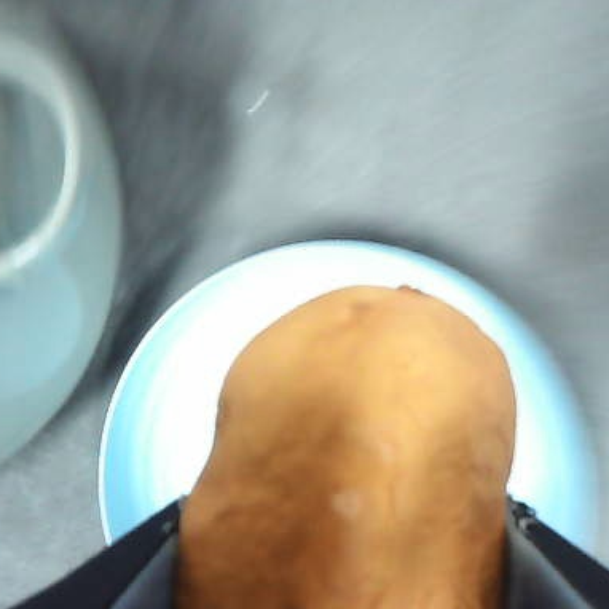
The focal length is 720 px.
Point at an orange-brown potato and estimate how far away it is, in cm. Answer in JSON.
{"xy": [343, 523], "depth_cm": 9.6}
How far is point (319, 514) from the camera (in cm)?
9.7
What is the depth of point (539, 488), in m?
0.290
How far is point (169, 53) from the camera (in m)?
0.320
